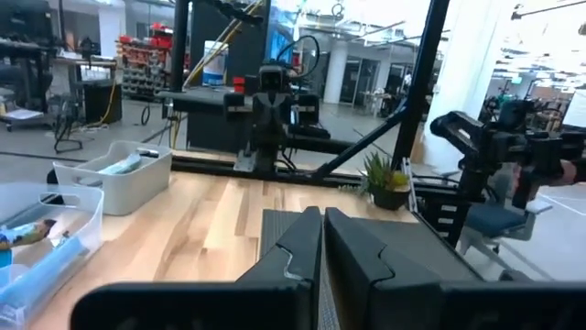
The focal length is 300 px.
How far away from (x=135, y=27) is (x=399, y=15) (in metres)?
3.202

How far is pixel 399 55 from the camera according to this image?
3674 mm

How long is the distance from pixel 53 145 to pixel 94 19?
6.032 ft

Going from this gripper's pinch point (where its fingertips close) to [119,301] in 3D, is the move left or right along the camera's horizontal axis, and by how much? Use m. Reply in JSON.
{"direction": "left", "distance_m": 0.031}

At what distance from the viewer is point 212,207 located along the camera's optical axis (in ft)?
1.637

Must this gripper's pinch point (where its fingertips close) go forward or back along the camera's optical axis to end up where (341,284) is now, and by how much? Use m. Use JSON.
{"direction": "back", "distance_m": 0.030}

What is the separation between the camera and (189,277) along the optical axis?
35.3 cm

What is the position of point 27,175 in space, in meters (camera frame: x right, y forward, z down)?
(-1.870, 2.044, 0.053)

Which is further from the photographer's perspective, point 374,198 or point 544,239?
point 544,239

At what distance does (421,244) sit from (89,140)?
3105 mm

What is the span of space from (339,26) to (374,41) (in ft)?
1.580

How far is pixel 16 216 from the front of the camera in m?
0.407

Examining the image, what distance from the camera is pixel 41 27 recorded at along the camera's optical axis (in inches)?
122.37

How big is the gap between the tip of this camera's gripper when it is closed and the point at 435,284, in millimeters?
73

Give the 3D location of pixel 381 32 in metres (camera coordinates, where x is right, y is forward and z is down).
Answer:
(1.057, 3.632, -1.665)

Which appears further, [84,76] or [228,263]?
[84,76]

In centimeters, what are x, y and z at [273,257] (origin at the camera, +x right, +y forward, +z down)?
(-0.5, 6.8, 2.1)

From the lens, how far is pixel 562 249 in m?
2.091

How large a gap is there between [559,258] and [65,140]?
4.007 metres

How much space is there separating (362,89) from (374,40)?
59.9cm

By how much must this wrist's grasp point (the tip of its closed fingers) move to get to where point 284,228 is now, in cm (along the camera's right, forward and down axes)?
(-2.8, 36.4, 7.8)

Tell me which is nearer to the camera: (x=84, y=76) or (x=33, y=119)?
(x=33, y=119)

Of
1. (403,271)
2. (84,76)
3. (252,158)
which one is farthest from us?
(84,76)

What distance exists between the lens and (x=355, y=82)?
148.08 inches

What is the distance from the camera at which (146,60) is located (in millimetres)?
3726

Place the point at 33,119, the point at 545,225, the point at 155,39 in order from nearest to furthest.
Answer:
the point at 545,225, the point at 33,119, the point at 155,39

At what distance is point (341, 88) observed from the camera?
377.6cm
